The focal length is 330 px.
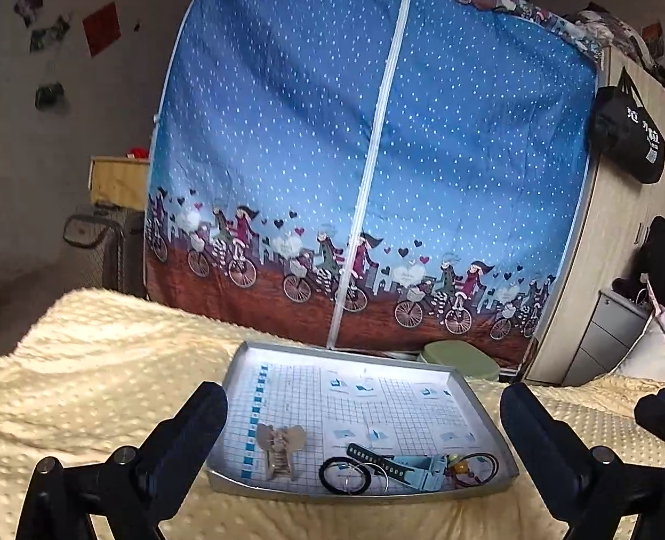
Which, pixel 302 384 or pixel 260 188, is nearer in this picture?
pixel 302 384

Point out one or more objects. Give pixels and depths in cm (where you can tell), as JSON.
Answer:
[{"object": "light blue watch strap", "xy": [411, 470], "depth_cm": 28.1}, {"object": "pale yellow dotted fleece blanket", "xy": [77, 391]}, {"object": "shallow grey metal tray", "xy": [480, 413], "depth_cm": 40.4}, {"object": "black bag", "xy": [630, 134]}, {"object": "black hair tie", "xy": [345, 475]}, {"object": "blue fabric wardrobe", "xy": [369, 150], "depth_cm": 92.0}]

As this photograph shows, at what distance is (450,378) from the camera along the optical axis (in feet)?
1.65

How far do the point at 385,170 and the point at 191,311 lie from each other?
2.775ft

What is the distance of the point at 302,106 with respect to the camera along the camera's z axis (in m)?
0.91

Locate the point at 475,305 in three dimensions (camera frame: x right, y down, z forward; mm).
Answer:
(473, 113, 1009)

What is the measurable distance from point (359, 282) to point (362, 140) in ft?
1.42

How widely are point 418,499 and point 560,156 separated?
1.12 metres

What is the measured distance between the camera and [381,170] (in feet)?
3.06

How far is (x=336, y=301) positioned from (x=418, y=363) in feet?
1.84

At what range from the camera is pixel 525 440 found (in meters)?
0.07

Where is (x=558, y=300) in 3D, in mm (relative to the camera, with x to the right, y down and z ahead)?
(891, 110, 1072)

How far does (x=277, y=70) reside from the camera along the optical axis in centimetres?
88.9

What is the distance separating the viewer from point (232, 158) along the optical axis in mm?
959

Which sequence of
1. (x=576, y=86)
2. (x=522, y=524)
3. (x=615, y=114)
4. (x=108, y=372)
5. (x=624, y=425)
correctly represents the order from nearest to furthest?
(x=522, y=524), (x=108, y=372), (x=624, y=425), (x=615, y=114), (x=576, y=86)

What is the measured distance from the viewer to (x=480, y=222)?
93.3 centimetres

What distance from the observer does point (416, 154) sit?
906mm

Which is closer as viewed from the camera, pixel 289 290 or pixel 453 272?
pixel 453 272
